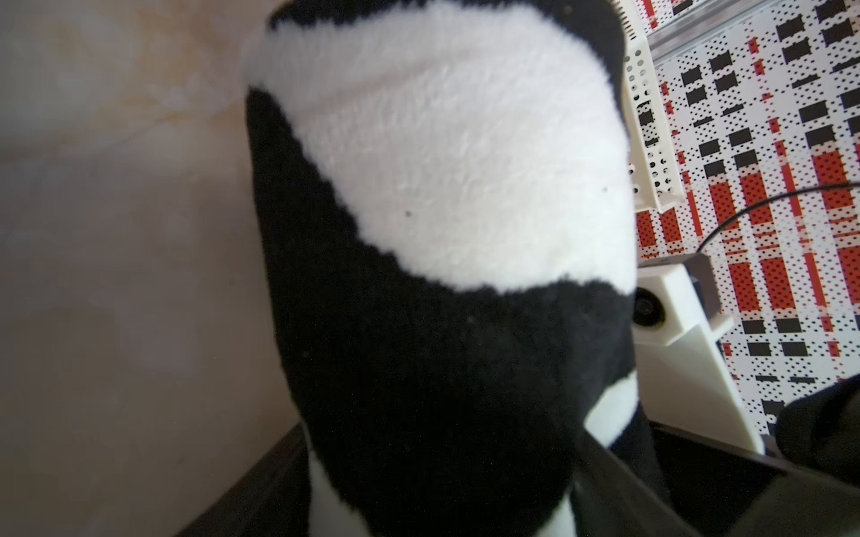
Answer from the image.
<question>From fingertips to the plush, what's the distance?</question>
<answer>3.3 in</answer>
